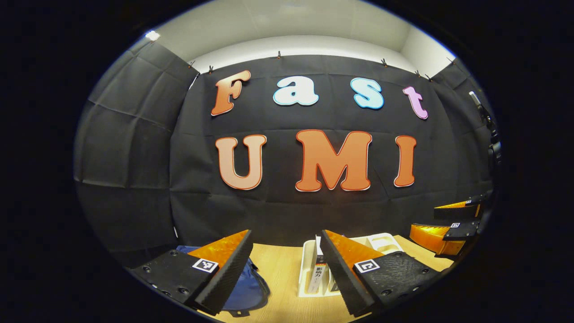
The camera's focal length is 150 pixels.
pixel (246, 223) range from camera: 57.0 centimetres.
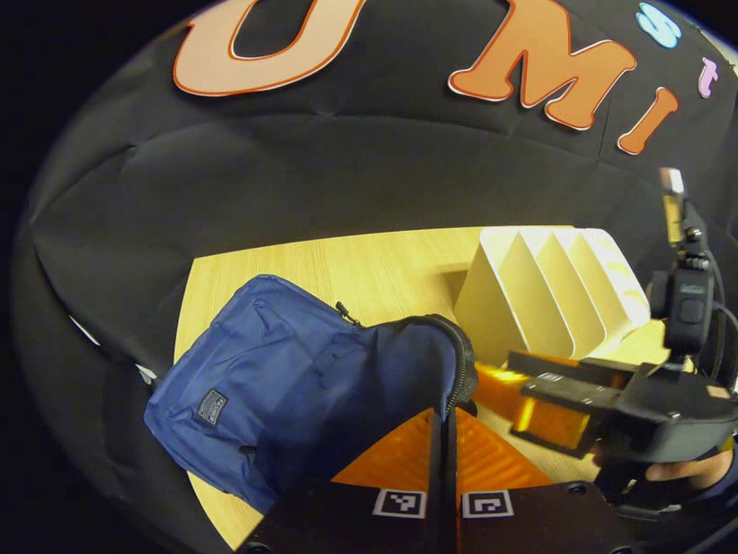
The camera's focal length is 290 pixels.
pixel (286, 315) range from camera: 38.0 centimetres.
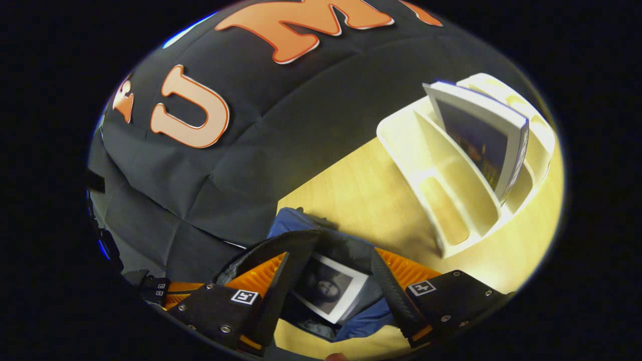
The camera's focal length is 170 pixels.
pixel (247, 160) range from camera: 49.5 centimetres.
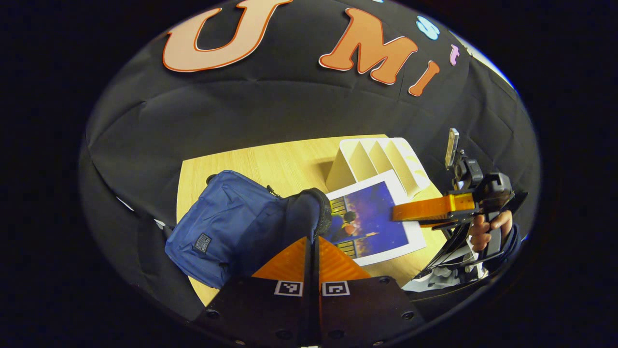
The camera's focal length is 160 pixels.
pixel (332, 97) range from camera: 48.5 centimetres.
